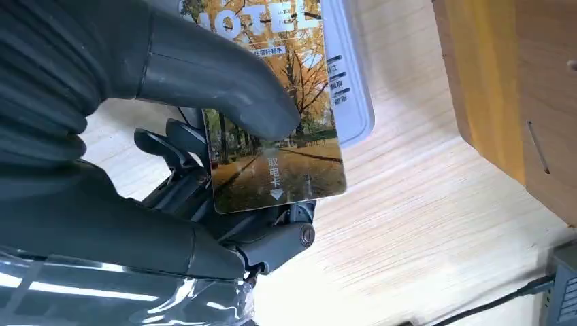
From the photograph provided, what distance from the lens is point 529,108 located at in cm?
14.4

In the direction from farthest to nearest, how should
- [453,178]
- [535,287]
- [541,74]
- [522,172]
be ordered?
[535,287] > [453,178] > [522,172] > [541,74]

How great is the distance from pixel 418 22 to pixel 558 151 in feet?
0.390

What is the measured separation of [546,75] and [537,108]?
21 millimetres

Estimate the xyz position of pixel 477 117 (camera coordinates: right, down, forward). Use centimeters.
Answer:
(13.4, -3.4, 20.7)

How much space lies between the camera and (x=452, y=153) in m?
0.282

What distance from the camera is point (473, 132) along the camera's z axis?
0.229m

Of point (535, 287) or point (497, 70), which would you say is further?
point (535, 287)

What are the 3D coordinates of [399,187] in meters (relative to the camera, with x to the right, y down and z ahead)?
(0.112, 0.022, 0.299)

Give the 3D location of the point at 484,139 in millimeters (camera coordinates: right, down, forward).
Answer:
(144, -19, 215)

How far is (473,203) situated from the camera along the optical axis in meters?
0.334

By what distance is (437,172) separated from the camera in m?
0.294

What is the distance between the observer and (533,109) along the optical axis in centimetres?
14.1

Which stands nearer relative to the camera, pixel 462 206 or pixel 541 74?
pixel 541 74

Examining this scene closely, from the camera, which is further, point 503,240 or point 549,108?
point 503,240

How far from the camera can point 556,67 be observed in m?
0.116

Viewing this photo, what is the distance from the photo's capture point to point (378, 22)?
0.199m

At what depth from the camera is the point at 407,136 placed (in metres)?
0.262

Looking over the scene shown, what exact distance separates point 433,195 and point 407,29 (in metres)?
0.184

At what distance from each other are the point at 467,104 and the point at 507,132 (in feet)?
0.147

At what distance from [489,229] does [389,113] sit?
25.0 centimetres

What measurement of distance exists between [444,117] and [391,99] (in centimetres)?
5.7

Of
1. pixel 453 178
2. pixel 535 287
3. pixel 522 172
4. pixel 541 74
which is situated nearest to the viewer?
pixel 541 74
